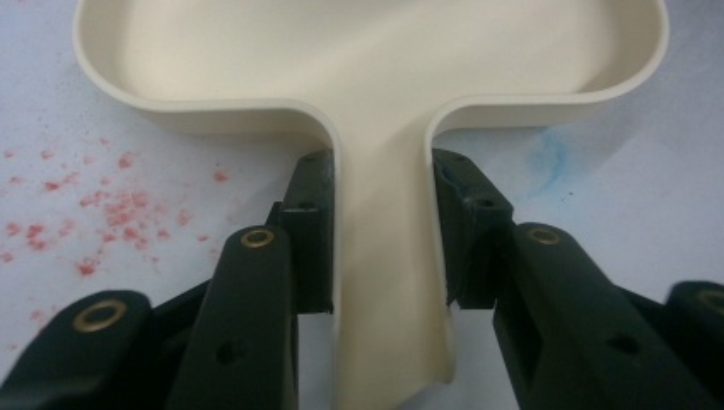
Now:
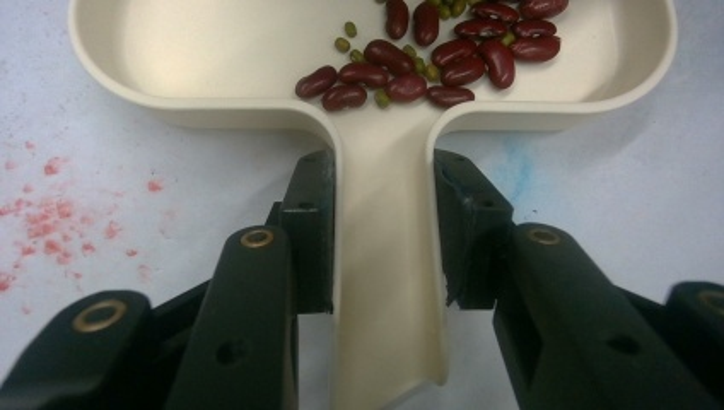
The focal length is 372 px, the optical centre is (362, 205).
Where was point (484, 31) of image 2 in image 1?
moved
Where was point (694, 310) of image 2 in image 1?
on the gripper
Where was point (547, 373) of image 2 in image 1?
on the gripper
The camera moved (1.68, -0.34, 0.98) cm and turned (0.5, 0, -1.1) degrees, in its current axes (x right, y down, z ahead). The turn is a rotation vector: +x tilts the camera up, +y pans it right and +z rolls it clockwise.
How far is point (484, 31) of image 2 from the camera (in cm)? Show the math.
Same point in image 1: it moved, so can't triangulate
Depth by eye ≈ 11.1 cm
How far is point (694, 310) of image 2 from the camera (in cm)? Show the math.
Same point in image 1: it moves with the camera, so can't triangulate
Depth by eye ≈ 4.9 cm
